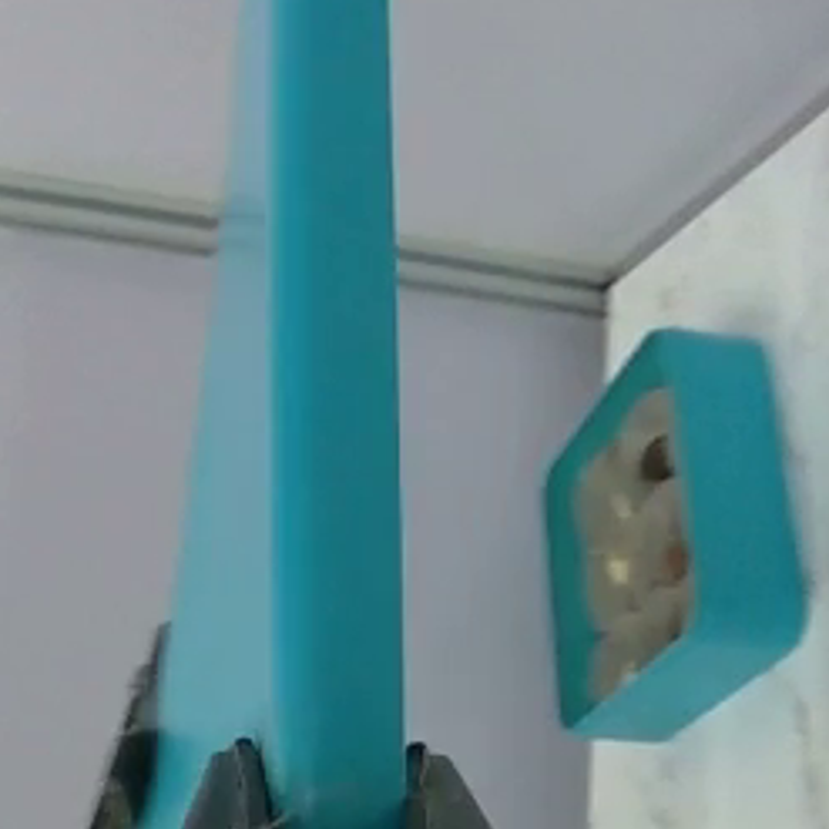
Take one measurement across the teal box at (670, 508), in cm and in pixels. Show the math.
Actual size ≈ 21.4 cm
Edge pixels: (656, 334), (689, 722)
Size in the image = √((689 - 656)² + (722 - 334)²) = 389 px
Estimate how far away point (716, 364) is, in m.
0.69
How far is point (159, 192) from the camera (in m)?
0.89
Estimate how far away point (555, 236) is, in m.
0.90
